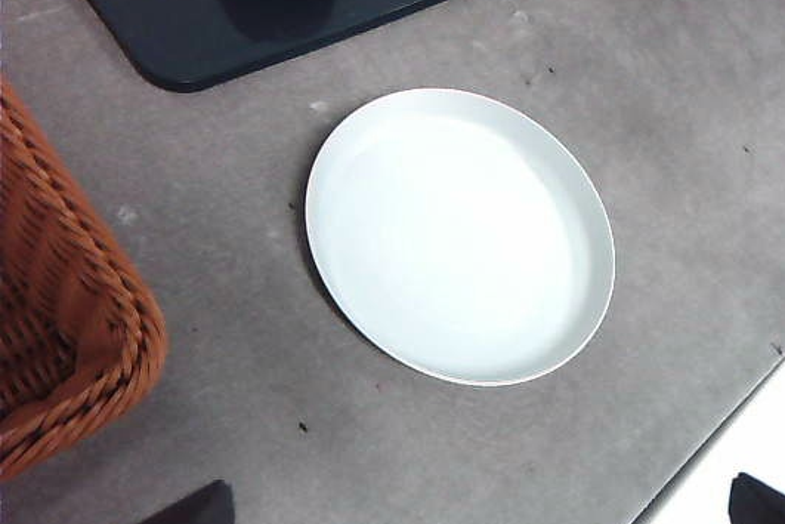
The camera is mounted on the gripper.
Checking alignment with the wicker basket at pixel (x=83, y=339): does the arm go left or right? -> Left.
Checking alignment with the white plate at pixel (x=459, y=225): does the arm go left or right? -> Left.
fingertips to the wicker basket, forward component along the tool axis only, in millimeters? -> ~164 mm.
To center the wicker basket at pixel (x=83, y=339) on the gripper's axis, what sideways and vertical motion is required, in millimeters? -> Left: 172 mm, down: 32 mm.
